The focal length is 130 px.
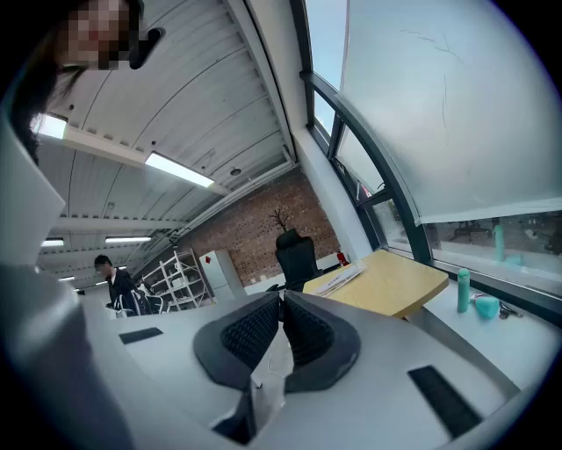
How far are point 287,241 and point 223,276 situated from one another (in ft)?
6.894

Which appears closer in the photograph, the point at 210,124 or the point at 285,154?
the point at 210,124

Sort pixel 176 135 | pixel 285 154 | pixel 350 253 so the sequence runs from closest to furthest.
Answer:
pixel 176 135 < pixel 350 253 < pixel 285 154

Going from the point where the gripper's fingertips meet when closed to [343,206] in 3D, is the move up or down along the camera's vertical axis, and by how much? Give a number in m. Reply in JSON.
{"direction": "up", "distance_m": 0.336}

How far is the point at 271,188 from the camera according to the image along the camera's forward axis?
317.4 centimetres

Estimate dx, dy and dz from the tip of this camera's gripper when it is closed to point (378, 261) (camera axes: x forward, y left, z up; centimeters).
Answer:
(56.4, -56.6, -14.8)

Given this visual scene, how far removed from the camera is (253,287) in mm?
3232

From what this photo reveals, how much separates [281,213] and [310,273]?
1.928 metres

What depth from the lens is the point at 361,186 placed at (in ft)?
5.416

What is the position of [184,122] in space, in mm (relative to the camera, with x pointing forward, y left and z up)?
(1199, 1234, 1323)

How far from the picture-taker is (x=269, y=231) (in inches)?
124.69

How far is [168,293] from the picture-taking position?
10.766 ft

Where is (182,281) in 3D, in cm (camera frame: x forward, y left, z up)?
(310.1, 283.9, -154.5)

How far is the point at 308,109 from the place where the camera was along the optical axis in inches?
60.43

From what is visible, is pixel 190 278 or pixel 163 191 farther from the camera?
pixel 190 278

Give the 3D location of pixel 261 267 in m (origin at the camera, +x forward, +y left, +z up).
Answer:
(3.195, 0.523, -1.002)

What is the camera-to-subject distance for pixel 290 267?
153.3 centimetres

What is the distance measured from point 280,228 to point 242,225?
0.991m

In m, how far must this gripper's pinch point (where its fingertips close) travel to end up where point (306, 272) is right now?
1.426

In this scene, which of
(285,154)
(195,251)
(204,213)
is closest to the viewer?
(285,154)

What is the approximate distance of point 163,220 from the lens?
292.7 cm

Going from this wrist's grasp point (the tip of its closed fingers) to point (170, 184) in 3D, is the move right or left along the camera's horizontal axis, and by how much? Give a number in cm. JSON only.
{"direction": "left", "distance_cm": 212.8}

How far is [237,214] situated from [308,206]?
1.806 metres

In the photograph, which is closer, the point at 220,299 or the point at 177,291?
the point at 220,299

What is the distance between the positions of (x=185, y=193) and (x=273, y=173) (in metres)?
2.034

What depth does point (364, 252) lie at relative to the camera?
5.519ft

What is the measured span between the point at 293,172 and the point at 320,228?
1.468 metres
